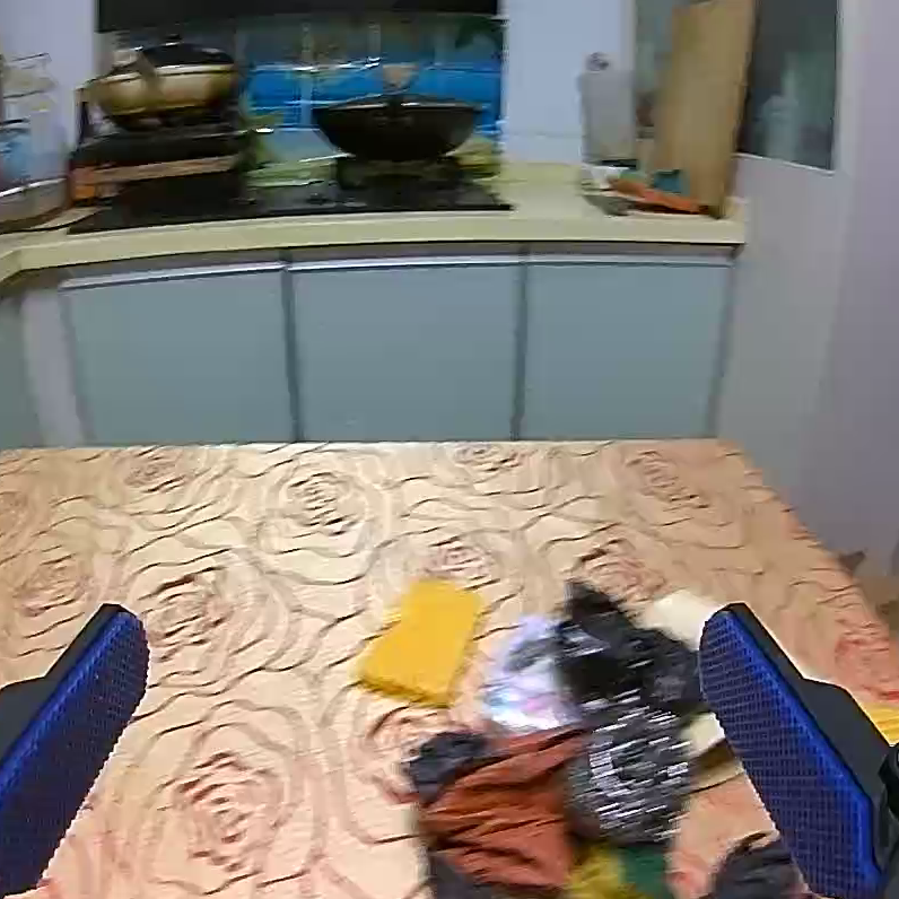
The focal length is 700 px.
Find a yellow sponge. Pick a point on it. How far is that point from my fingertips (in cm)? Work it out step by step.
Where the fingertips would meet: pixel (416, 605), depth ~ 13.1 cm
Yellow sponge: pixel (416, 659), depth ~ 33.0 cm
Forward = object depth - fingertip depth = 33.0 - 13.1 = 19.9 cm
Right of the fingertips ~ -0.1 cm
Down from the fingertips ~ 8.1 cm
Distance = sqrt(forward**2 + right**2 + down**2) = sqrt(19.9**2 + (-0.1)**2 + 8.1**2) = 21.5 cm
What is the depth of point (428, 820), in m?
0.226
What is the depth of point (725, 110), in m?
0.998
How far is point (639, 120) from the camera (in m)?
1.406
